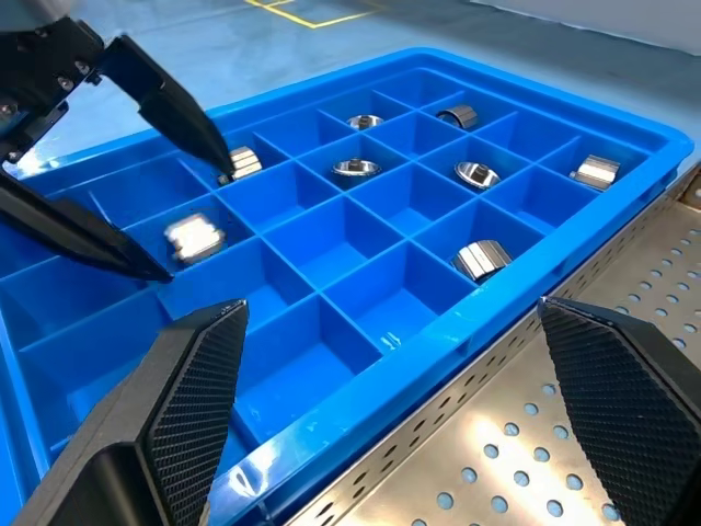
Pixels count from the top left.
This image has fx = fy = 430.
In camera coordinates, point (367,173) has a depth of 29.0 cm.
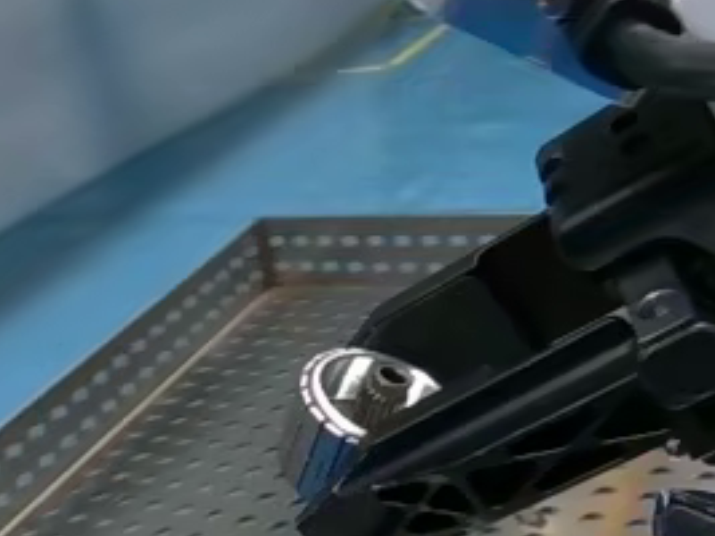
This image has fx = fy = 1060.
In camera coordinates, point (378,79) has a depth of 97.8 cm.
